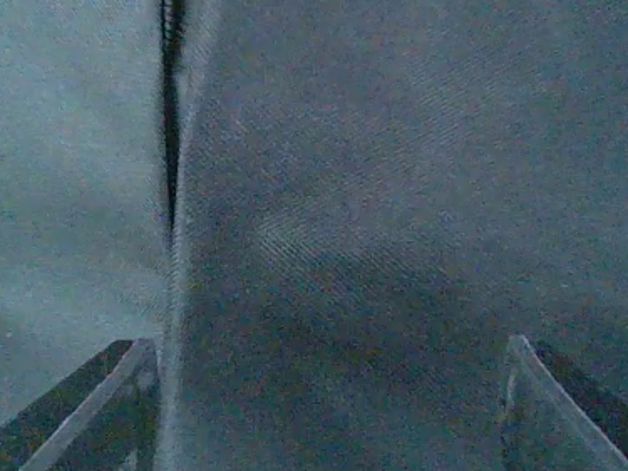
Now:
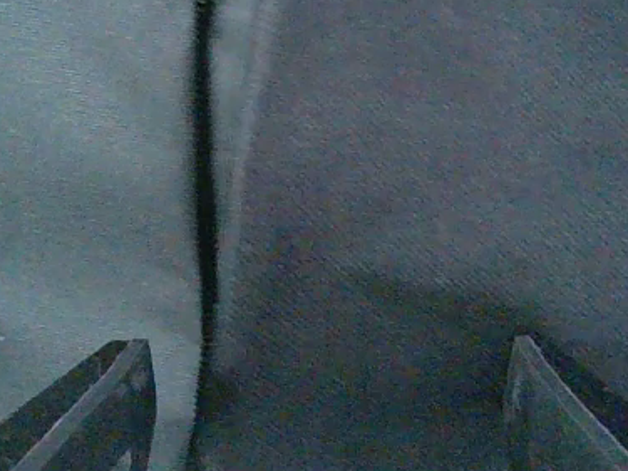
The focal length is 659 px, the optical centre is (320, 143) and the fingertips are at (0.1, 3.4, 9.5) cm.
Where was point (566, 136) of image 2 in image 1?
[453, 129]
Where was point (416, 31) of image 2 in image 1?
[325, 50]
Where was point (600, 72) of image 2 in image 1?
[478, 78]
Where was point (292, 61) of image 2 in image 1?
[224, 75]
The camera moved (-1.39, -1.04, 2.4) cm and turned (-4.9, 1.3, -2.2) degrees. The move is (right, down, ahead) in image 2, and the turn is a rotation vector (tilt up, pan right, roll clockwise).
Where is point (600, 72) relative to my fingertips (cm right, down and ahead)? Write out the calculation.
Same point in image 1: (478, 78)
Lens distortion: small
With the camera's turn undone = (478, 78) rotated by (4.9, -1.3, 2.2) degrees = (468, 27)
Shift in x = 468 - 600 = -132 px
Pixels from centre = 468 - 320 = 148 px
Depth = (focal length · move right - pixels from centre · move ahead) / shift = (659 · (-1.39) - 148 · 2.4) / (-132) = (-916.01 - 355.2) / (-132) = -1271.21 / (-132) = 9.6 cm
Right of the camera = (x - centre x) · depth / focal length = (600 - 320) · 9.6 / 659 = 4.1 cm
Down from the camera = (y - centre y) · depth / focal length = (72 - 143) · 9.6 / 659 = -1.0 cm
Offset = (right, down, depth) - fingertips = (4.1, -1.0, 9.6) - (0.1, 3.4, 9.5) = (4.0, -4.4, 0.1) cm
Between the fingers? no
